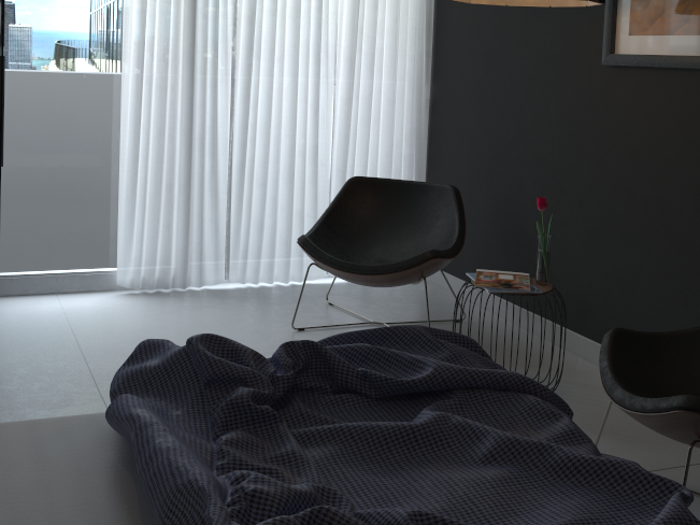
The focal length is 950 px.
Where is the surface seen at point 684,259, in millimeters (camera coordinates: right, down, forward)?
(1318, -16, 3826)

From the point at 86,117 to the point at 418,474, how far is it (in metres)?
3.64

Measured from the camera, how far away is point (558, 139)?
4.52m

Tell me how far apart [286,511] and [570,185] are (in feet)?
10.2

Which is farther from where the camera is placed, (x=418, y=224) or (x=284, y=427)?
(x=418, y=224)

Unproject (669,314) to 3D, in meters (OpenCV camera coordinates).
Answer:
(1.28, 0.20, 3.93)

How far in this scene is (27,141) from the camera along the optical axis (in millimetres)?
4907

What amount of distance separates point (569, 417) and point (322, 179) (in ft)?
11.6

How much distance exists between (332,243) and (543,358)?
46.1 inches

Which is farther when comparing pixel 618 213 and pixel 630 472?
pixel 618 213

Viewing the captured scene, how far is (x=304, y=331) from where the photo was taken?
464 centimetres

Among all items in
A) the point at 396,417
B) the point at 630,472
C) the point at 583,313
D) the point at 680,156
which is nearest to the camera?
the point at 630,472

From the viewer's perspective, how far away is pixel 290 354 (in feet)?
7.52

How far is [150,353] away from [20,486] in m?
0.47

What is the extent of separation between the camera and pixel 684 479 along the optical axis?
2.69 m

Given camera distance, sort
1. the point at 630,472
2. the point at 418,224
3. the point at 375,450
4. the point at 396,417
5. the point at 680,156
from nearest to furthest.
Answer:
1. the point at 630,472
2. the point at 375,450
3. the point at 396,417
4. the point at 680,156
5. the point at 418,224

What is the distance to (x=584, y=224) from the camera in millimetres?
4388

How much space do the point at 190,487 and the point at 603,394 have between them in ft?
9.12

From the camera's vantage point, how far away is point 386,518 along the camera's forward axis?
1.70m

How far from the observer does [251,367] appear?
217 cm

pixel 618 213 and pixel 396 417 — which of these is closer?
pixel 396 417

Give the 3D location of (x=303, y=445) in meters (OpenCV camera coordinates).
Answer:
(-0.10, 0.37, 2.03)

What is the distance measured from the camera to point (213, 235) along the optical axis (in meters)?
5.27
